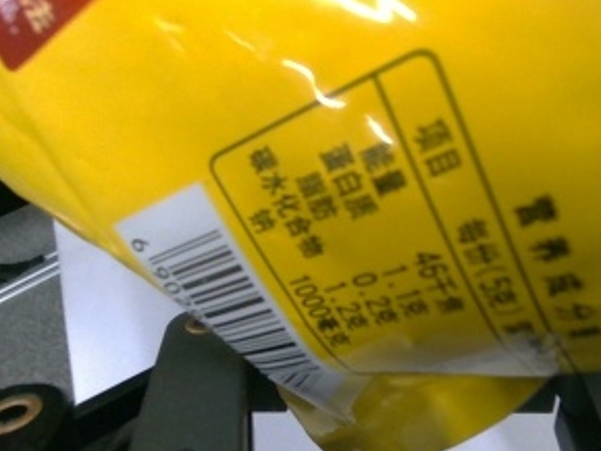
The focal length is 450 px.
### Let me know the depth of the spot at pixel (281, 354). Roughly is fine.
6 centimeters.

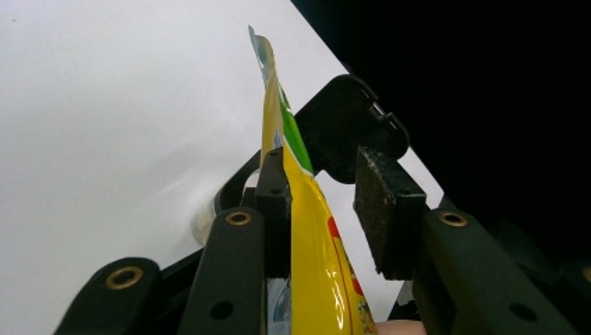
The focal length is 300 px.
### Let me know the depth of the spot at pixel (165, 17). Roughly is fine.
33 centimeters.

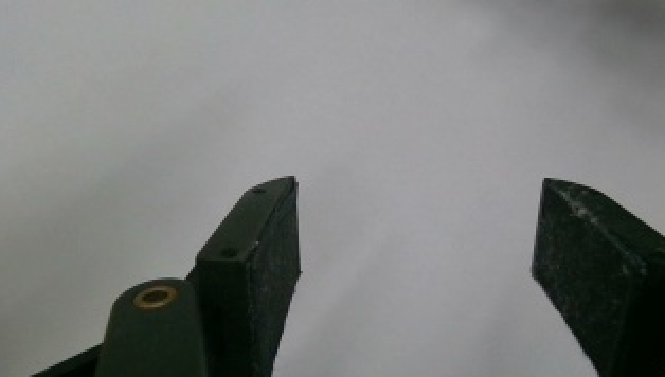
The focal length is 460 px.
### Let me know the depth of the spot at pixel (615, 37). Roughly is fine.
28 centimeters.

